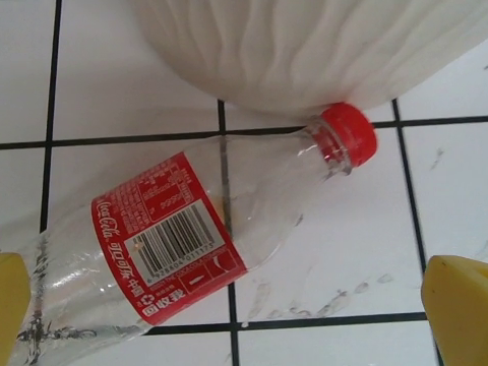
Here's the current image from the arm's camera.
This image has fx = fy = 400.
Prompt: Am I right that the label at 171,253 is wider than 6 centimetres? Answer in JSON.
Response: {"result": false}

